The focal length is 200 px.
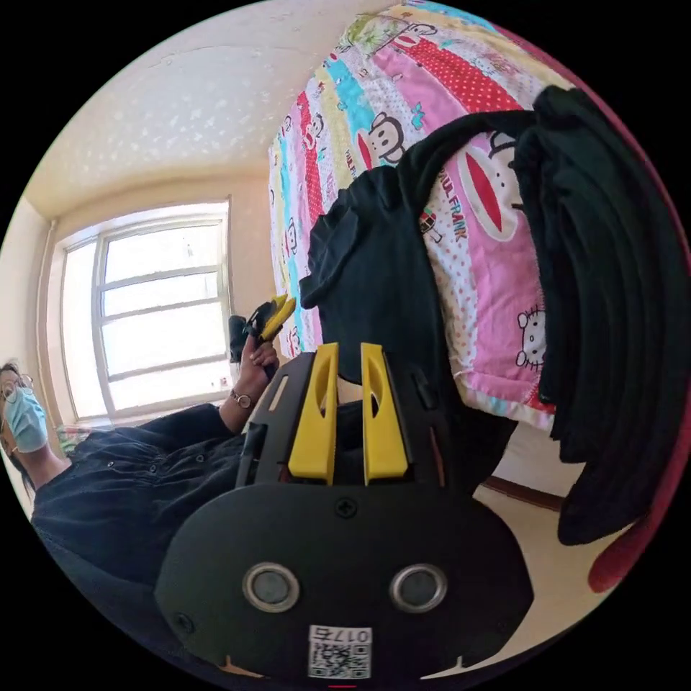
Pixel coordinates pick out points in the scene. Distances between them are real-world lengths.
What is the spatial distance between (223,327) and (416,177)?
5.795 ft

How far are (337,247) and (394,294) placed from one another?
8.92 inches

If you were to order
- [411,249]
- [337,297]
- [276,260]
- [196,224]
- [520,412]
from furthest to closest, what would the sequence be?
[196,224] → [276,260] → [337,297] → [411,249] → [520,412]

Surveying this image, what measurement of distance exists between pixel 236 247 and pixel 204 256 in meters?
0.415

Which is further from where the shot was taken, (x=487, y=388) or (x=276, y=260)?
(x=276, y=260)

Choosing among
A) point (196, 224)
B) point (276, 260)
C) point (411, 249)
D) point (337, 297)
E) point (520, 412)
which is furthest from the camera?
point (196, 224)

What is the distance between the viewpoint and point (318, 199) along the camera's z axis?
0.584 m

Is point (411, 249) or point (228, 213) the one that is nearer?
point (411, 249)

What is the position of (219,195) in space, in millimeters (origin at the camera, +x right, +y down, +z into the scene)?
(-1053, -1325, 1215)

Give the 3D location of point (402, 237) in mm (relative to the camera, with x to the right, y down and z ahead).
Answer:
(111, -216, 339)

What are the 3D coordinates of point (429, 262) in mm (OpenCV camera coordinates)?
(150, -155, 314)

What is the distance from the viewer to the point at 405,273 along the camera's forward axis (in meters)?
0.357

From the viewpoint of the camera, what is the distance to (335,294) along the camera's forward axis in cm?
56.0

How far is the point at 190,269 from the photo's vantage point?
1380 mm

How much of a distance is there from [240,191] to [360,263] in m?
1.726

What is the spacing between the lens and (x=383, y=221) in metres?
0.364

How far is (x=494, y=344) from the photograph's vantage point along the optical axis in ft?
0.788

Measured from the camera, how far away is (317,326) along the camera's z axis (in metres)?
0.726

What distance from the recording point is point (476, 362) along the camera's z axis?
10.52 inches

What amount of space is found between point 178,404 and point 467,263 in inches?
80.27

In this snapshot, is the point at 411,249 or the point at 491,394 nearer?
the point at 491,394

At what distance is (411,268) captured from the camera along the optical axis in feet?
1.123

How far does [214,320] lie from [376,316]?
1.644 meters
